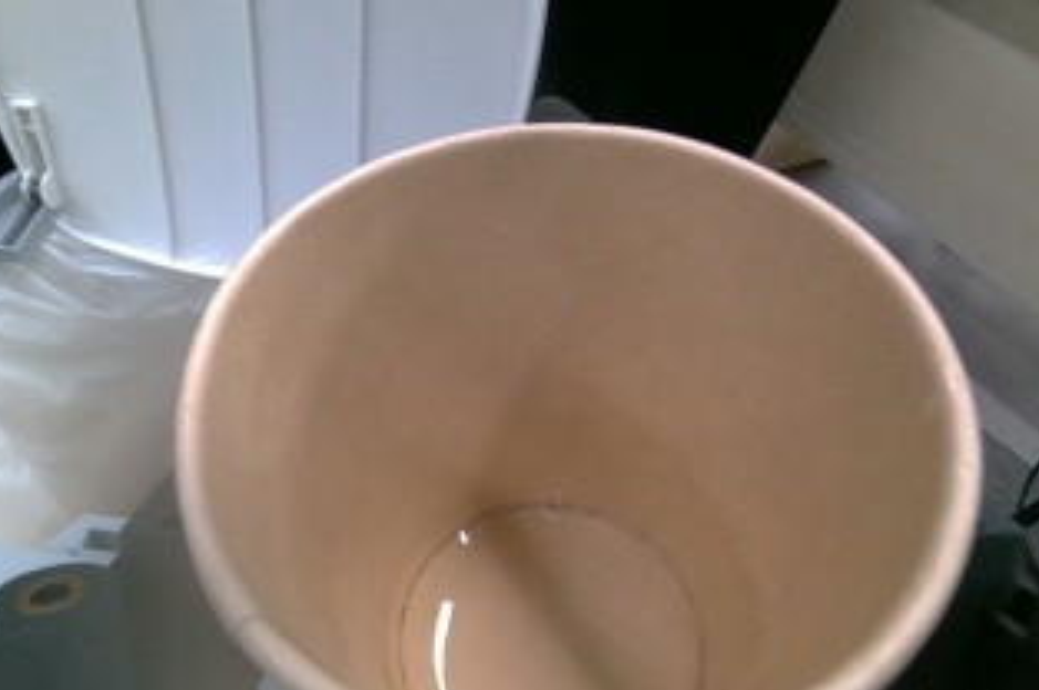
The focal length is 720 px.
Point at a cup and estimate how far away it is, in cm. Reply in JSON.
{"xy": [569, 379], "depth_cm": 13.1}
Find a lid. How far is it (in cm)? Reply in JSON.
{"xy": [190, 107], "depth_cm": 22.3}
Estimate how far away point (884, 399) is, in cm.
7.7
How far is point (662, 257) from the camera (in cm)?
9.8
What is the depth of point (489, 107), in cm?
21.7
